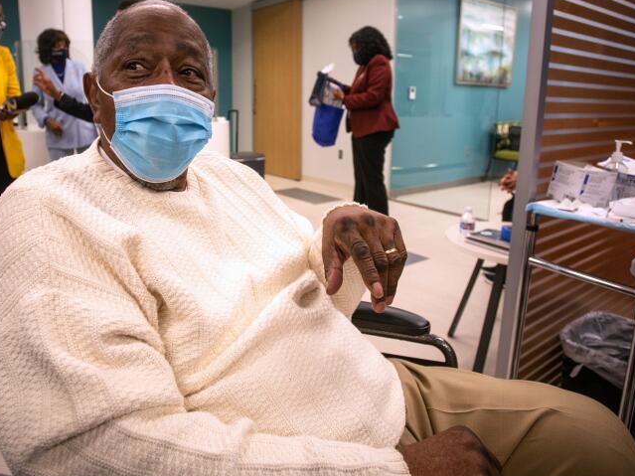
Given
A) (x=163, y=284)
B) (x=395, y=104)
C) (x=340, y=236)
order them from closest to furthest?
(x=163, y=284)
(x=340, y=236)
(x=395, y=104)

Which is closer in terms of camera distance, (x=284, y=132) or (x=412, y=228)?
(x=412, y=228)

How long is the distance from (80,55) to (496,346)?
11.9ft

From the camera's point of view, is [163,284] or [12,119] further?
[12,119]

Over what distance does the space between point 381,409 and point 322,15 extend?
6.42 meters

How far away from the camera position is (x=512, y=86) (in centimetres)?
609

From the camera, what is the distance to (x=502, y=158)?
6120 mm

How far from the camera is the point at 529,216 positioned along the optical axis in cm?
158

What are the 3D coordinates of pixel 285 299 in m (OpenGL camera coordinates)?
(-0.05, -0.11, -0.91)

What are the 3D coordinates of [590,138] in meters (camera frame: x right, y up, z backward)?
(0.93, 0.34, -1.82)

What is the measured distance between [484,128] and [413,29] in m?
1.39

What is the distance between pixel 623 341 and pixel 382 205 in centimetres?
257

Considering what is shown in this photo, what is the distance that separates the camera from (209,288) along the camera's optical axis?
85 centimetres

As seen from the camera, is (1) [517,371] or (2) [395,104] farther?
(2) [395,104]

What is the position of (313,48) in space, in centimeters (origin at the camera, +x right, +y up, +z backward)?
(-5, 242, -675)

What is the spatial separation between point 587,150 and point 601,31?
383 millimetres

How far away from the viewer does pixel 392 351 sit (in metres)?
2.35

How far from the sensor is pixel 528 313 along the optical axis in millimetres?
1738

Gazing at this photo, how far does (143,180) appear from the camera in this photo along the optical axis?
92 centimetres

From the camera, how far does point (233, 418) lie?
78 centimetres

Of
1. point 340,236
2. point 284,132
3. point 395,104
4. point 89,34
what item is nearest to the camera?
point 340,236

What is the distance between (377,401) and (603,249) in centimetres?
165

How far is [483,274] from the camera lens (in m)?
3.38
